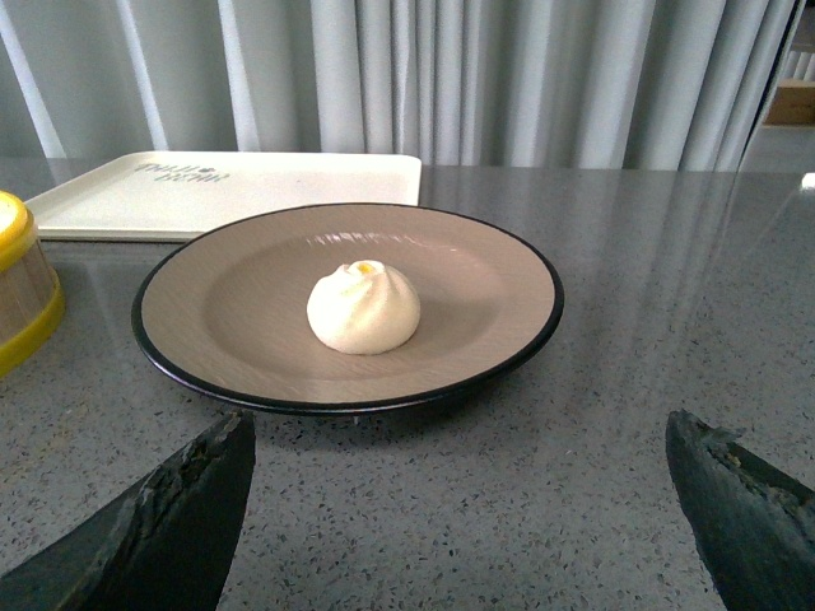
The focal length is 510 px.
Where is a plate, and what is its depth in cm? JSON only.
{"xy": [219, 308], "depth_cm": 28.4}
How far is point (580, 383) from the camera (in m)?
0.276
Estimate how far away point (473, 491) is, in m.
0.212
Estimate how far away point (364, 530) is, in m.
0.196
